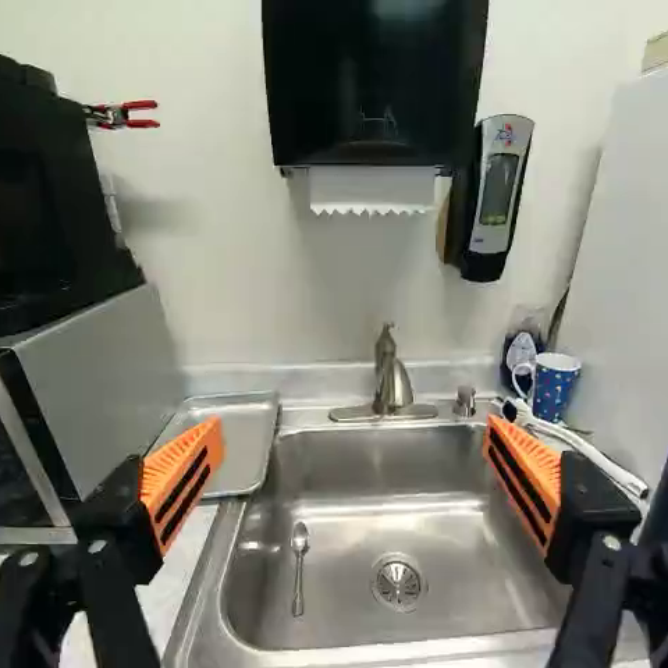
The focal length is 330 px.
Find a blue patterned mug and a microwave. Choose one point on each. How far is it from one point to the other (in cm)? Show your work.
Blue patterned mug: at (555, 369), depth ≈ 69.2 cm
Microwave: at (11, 425), depth ≈ 38.0 cm
Gap in the image plane ≈ 82.5 cm
Depth gap = 69.2 - 38.0 = 31.2 cm
Total distance = sqrt(gap in the image plane^2 + depth gap^2) = sqrt(82.5^2 + 31.2^2) = 88.2 cm
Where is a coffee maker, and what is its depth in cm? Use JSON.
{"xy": [6, 240], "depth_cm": 44.3}
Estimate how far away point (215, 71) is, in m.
0.60
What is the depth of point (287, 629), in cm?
57.4
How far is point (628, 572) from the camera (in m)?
0.10
